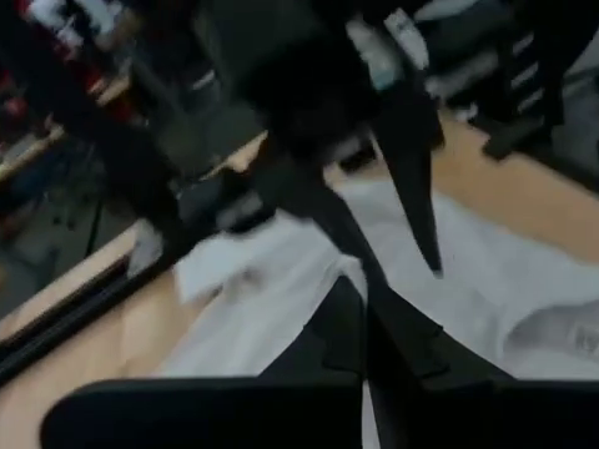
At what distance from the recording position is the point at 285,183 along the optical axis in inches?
7.88

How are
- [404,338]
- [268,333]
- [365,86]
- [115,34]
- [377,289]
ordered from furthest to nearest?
[115,34], [268,333], [365,86], [377,289], [404,338]

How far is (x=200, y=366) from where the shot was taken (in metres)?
0.410

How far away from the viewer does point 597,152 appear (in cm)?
128.6

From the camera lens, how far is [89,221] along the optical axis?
3491 mm

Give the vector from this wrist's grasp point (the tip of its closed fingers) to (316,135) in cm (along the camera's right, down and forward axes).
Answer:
(-1.2, -6.3, 8.9)

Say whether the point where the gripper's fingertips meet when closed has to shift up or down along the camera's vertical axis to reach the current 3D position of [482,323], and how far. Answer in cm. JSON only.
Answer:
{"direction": "down", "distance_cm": 5.3}

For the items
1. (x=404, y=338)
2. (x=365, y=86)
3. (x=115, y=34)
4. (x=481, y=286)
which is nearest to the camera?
(x=404, y=338)

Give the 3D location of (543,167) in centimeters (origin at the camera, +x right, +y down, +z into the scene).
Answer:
(22.1, -5.2, 34.6)

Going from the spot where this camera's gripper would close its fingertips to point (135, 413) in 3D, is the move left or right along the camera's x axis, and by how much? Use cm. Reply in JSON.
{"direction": "left", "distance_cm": 3.5}

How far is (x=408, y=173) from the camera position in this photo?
0.181 metres

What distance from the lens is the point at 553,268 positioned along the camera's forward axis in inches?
11.07

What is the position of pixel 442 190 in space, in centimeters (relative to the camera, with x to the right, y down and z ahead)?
(14.4, -3.4, 39.4)

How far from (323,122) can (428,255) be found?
3.15 inches

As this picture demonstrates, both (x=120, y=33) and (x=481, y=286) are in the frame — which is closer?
(x=481, y=286)

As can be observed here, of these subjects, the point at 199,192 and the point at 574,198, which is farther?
the point at 574,198

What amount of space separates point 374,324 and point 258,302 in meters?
0.352

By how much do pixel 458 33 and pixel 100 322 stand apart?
1.860 feet

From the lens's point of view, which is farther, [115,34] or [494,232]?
[115,34]

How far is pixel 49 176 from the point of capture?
3678mm

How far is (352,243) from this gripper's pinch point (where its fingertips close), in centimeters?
8.9

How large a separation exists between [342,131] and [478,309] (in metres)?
0.186

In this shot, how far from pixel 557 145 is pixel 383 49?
0.198 meters

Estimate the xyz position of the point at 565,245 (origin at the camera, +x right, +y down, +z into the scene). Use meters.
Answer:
(0.202, 0.016, 0.287)

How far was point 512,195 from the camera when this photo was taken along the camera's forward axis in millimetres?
345

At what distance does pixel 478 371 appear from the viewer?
58 mm

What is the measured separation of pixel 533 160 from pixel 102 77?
2.884 meters
